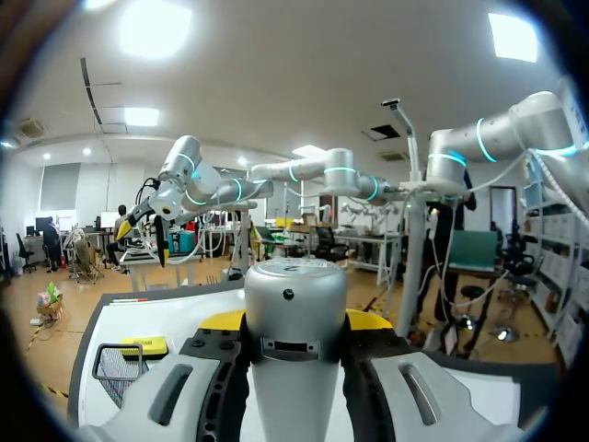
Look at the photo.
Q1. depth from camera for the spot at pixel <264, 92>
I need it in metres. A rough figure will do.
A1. 2.05 metres

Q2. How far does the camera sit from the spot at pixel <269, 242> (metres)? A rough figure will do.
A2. 2.52 metres

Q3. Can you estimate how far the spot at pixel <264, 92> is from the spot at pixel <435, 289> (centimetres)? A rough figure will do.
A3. 367 centimetres

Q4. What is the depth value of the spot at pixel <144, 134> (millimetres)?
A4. 2496 millimetres

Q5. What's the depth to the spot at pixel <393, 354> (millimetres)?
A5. 55 millimetres

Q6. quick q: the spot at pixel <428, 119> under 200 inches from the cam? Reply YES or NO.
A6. YES

